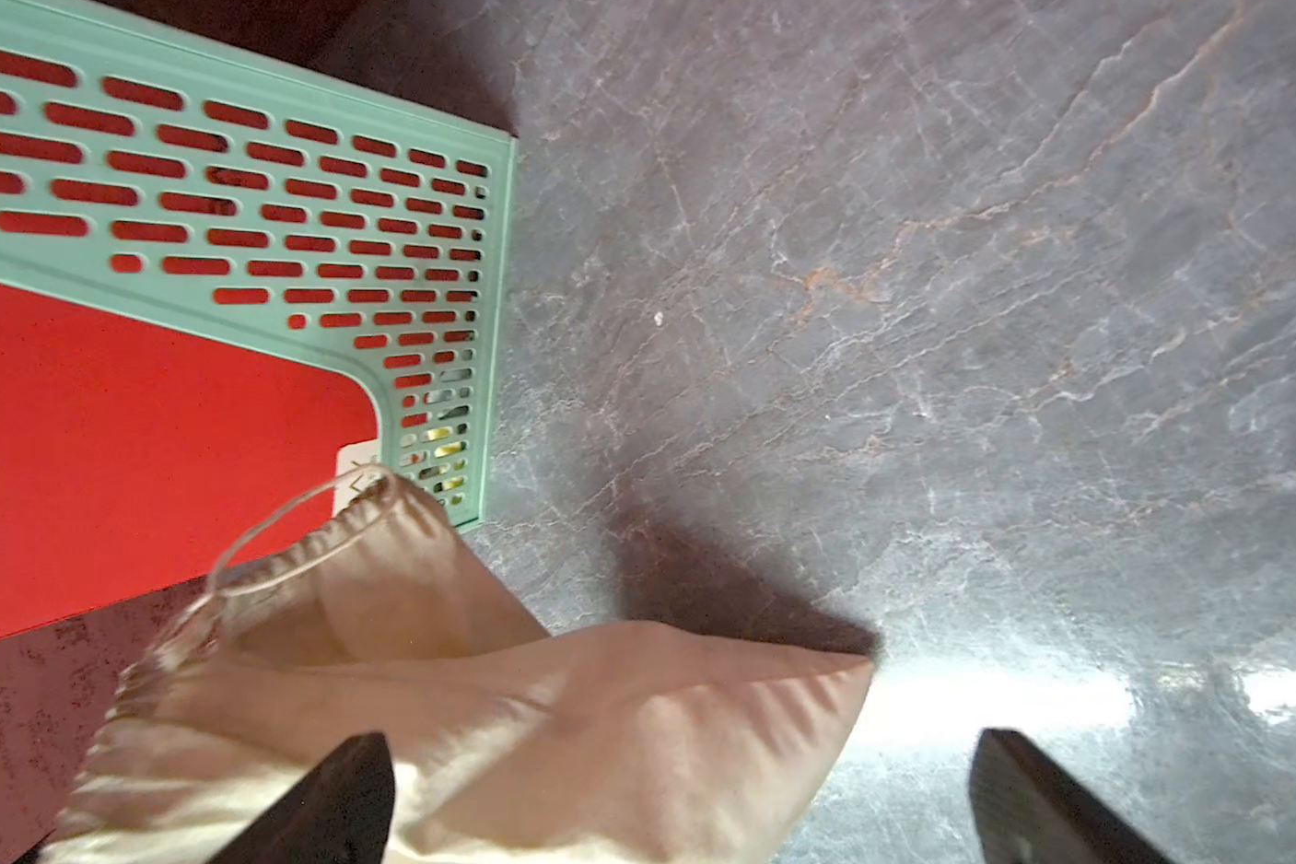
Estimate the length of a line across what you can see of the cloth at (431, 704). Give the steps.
Actual size ≈ 29.4 cm
Endpoints: (110, 711), (865, 695)
Size in pixels = √((865 - 110)² + (711 - 695)²) = 755 px
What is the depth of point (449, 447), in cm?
42.4
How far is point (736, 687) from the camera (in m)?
0.302
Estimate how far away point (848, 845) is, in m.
0.352
